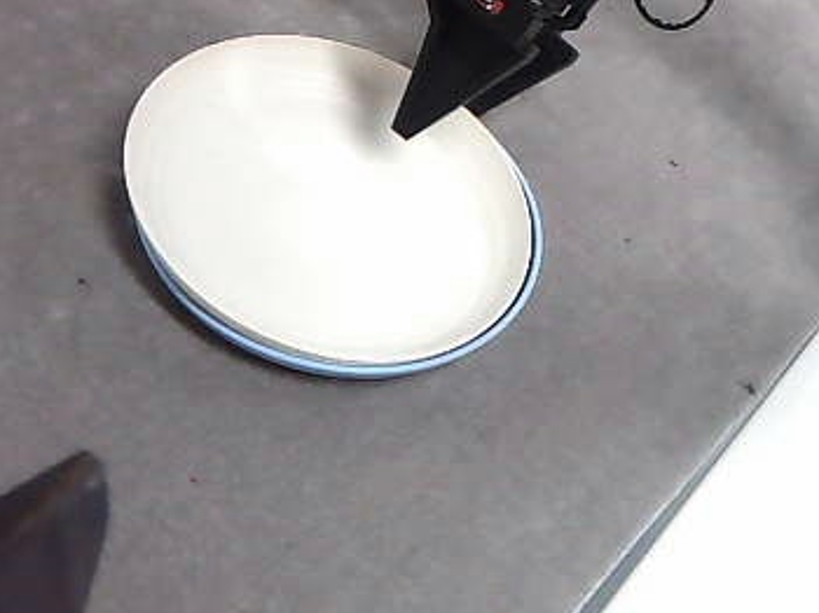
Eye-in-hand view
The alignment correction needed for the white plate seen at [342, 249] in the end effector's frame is 81 mm to the left and 124 mm down.
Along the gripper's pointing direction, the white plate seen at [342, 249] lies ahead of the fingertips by 379 mm.
